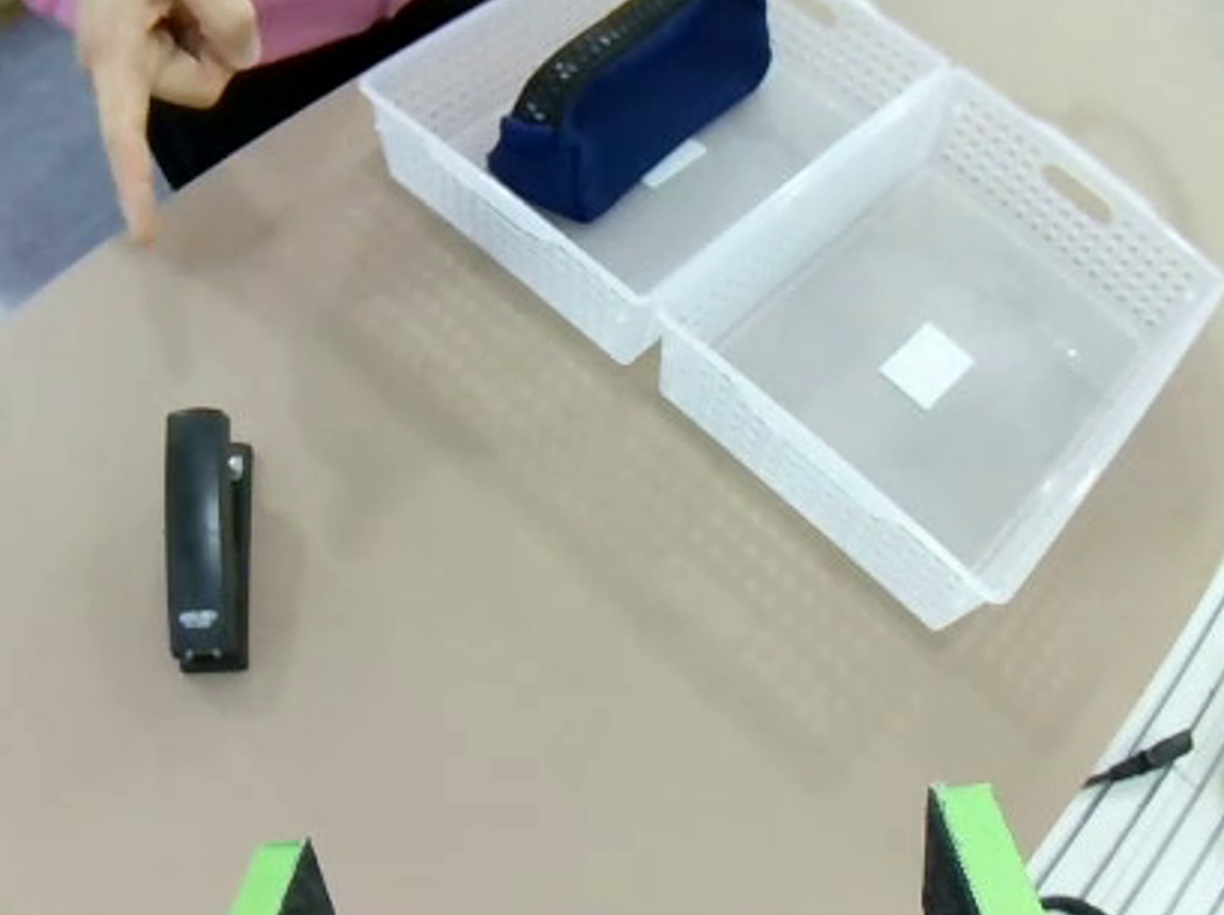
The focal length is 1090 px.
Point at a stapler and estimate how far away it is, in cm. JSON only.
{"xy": [204, 542], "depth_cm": 47.1}
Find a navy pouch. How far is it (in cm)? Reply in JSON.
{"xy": [635, 82], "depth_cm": 58.0}
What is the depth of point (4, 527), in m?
0.518
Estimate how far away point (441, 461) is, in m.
0.547
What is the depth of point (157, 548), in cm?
51.9
